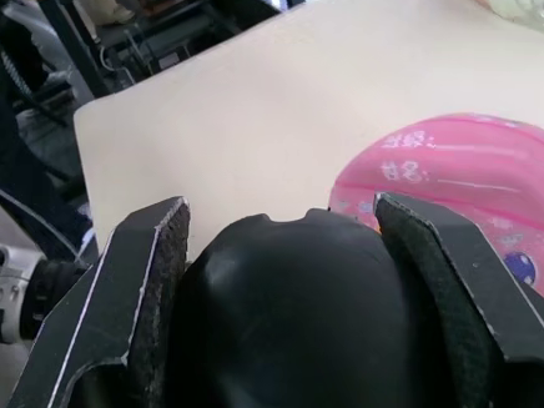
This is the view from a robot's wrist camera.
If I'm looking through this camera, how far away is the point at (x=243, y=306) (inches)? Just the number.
2.7
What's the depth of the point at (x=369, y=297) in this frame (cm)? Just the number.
7.0
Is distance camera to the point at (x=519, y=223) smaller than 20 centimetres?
No.
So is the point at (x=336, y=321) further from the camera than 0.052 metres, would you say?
Yes.
